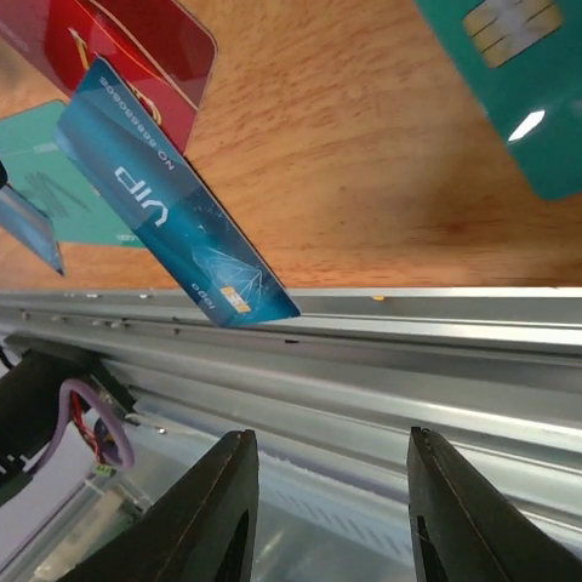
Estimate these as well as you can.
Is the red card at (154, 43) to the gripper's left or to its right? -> The red card at (154, 43)? left.
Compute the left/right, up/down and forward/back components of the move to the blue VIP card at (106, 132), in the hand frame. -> Move 0.066 m left, 0.053 m up and 0.070 m forward.
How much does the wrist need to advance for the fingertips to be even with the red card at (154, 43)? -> Looks like 0.043 m.
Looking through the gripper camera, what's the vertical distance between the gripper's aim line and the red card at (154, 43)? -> Should be 0.075 m up.
